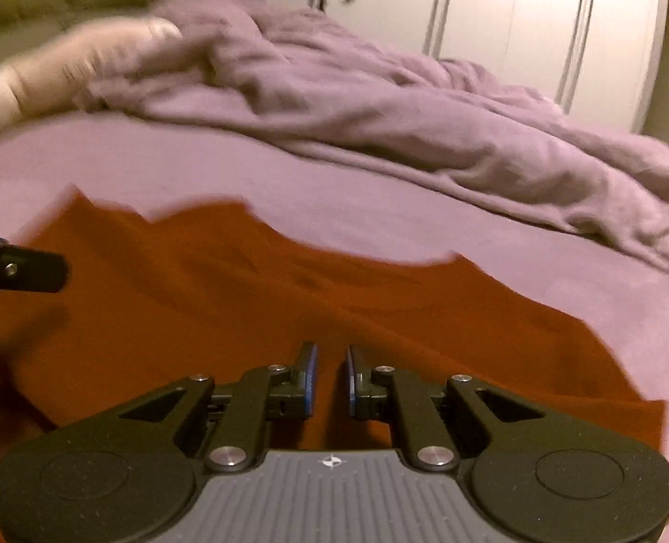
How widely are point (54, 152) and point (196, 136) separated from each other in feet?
0.787

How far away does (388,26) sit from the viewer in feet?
5.609

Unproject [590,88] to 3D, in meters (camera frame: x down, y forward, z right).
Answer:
(-0.991, 1.338, 1.397)

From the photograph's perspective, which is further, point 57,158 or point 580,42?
point 580,42

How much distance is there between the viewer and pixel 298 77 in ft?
1.566

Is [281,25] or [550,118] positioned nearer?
[550,118]

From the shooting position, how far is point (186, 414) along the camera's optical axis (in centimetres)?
6.8

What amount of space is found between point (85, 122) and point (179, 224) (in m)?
0.529

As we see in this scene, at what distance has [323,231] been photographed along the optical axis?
294mm

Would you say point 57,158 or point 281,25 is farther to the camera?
point 281,25

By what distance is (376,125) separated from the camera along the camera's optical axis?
0.433 meters

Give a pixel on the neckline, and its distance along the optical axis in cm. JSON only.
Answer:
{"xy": [409, 272], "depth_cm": 24.7}

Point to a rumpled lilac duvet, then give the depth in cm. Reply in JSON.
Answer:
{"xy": [422, 117], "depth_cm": 41.9}

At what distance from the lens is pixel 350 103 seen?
441mm

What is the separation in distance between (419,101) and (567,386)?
39.6 cm

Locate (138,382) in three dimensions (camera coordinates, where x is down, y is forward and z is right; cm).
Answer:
(5.2, 14.1, -9.1)

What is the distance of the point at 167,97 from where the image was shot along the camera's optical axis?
54.3 cm

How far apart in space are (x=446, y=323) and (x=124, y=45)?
836mm

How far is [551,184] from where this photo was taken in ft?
1.264
